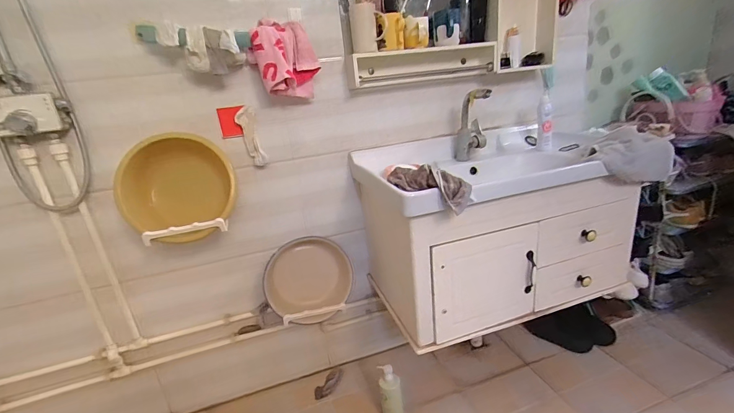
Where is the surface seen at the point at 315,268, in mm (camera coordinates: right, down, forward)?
(-179, 216, 1213)

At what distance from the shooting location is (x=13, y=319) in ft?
3.638

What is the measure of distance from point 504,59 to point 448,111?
0.818 feet

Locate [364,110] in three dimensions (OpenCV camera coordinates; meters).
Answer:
(-0.007, -0.331, 1.197)

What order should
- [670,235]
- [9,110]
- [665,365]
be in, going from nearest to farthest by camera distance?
[9,110] < [665,365] < [670,235]

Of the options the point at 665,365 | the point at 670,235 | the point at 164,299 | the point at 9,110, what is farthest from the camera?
the point at 670,235

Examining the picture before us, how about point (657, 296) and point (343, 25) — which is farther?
point (657, 296)

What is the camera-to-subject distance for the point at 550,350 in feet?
4.838

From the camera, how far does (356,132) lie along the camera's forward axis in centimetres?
120.0

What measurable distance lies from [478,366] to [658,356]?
68.1 centimetres

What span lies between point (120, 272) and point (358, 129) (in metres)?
0.892

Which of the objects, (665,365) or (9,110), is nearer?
(9,110)

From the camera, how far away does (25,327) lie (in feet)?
3.697

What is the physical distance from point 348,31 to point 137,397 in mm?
1469

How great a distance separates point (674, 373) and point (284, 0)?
1.857 metres

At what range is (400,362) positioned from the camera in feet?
4.786

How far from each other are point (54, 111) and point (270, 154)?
555mm

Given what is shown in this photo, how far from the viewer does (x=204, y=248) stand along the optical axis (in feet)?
3.828

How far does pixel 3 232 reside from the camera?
3.491 ft

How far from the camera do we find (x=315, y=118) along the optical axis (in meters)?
1.147

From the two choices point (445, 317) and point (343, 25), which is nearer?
point (445, 317)

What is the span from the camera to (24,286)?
111.3 centimetres

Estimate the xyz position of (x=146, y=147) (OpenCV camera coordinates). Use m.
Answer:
(-0.604, -0.161, 0.951)
